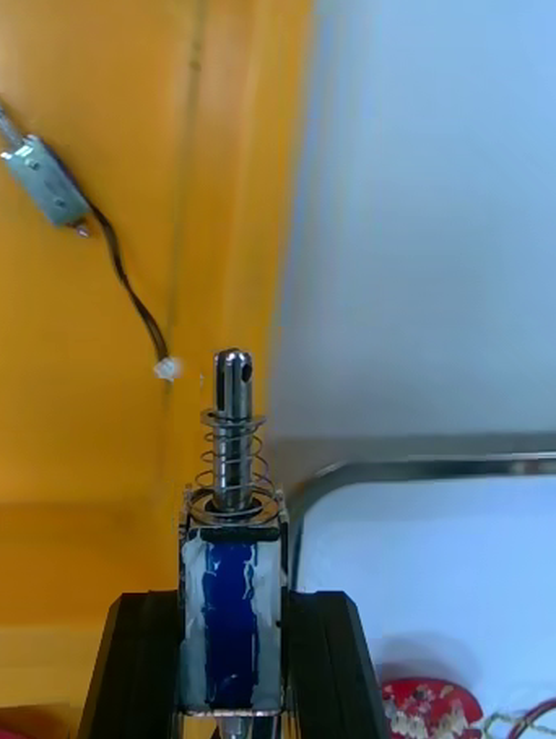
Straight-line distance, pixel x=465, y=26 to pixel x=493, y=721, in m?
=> 0.350 m
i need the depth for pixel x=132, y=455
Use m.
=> 0.259 m
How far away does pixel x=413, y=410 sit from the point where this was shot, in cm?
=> 29.2 cm
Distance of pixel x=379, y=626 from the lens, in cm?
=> 32.4 cm
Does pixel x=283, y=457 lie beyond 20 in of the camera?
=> no
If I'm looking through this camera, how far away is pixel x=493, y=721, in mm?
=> 368 mm
